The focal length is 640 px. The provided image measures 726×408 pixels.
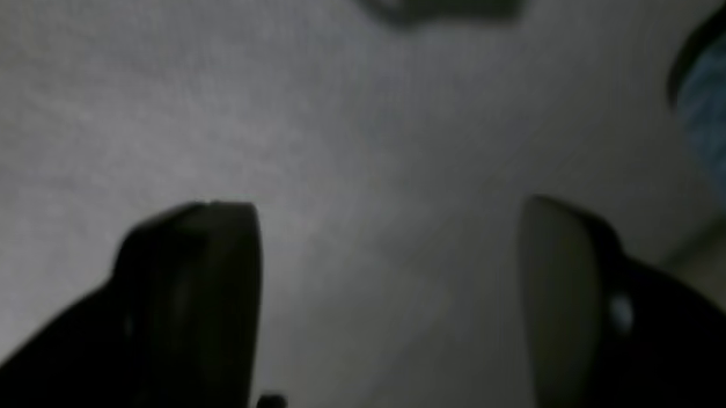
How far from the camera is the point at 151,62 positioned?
0.264m

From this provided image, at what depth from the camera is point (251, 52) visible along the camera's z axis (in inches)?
10.29

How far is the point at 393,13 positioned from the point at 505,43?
0.155ft

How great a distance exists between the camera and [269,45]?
0.259 metres

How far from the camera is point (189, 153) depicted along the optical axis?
0.291 m

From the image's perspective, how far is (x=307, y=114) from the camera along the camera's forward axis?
0.279 m

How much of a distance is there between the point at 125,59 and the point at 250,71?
0.050 m

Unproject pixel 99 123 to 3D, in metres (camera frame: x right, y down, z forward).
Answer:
(-0.114, -0.034, 0.282)

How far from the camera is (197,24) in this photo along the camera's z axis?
25.5 centimetres

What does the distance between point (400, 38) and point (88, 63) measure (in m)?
0.127

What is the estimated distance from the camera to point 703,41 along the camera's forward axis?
10.02 inches

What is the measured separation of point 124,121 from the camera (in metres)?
0.281

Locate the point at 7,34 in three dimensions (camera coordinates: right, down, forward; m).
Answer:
(-0.139, -0.066, 0.257)

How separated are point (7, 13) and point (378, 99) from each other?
0.147 metres

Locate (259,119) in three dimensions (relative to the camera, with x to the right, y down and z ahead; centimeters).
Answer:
(-4.5, -3.6, 28.1)

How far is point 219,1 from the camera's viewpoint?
249mm
